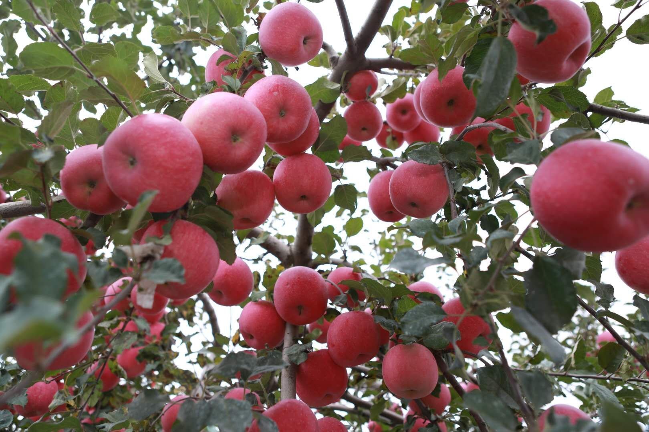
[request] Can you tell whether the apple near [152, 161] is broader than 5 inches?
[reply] Nope
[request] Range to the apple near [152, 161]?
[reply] 16.6 inches
